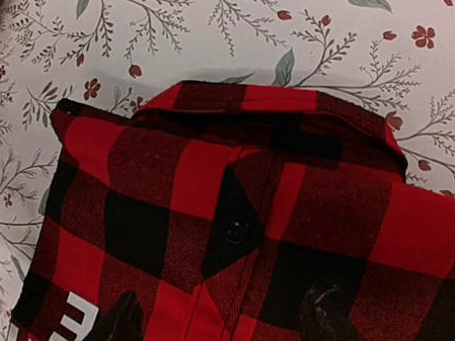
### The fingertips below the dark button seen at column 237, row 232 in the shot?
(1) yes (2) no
(1)

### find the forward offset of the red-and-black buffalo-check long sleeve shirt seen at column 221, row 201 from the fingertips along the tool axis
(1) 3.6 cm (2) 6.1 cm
(2)

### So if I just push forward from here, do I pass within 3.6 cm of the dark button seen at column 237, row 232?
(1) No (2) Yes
(2)

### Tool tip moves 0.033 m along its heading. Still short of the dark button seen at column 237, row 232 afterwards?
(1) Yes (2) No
(1)

